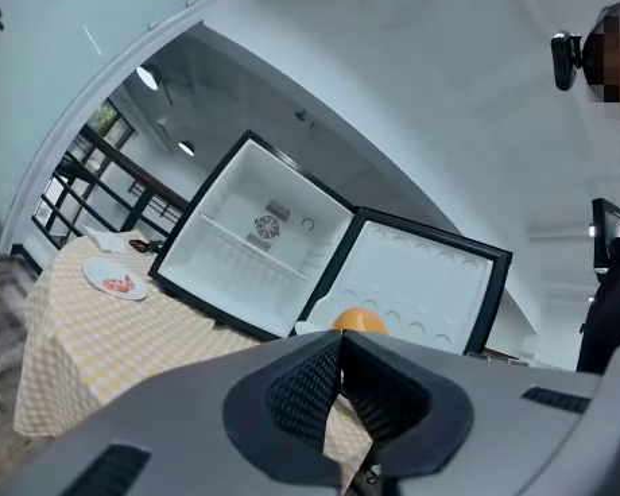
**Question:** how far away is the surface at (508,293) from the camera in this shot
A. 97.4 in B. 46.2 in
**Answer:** A.

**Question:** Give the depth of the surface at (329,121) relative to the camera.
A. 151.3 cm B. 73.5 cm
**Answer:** A.

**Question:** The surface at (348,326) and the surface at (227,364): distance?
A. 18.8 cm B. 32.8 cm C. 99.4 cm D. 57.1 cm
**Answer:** A.

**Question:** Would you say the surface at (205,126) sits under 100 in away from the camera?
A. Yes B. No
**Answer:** B.

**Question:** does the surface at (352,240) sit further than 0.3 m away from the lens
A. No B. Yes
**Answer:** B.

